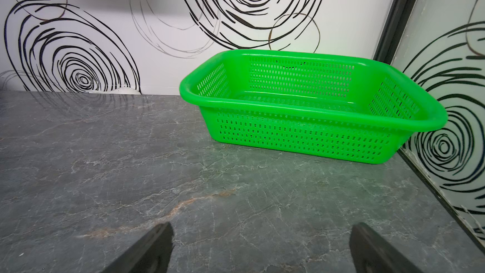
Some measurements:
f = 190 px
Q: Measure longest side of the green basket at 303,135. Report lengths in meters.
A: 0.35 meters
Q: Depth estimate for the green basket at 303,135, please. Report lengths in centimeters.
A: 27 centimeters
